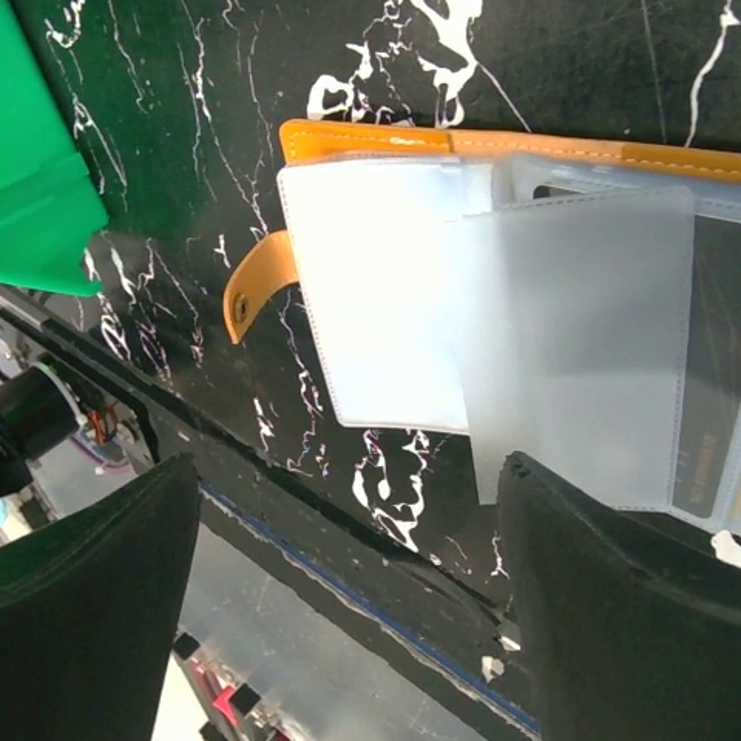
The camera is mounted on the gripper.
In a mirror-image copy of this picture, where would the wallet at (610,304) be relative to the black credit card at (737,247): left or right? right
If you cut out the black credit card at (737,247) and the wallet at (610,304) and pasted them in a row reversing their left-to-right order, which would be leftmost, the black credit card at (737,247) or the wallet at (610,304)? the black credit card
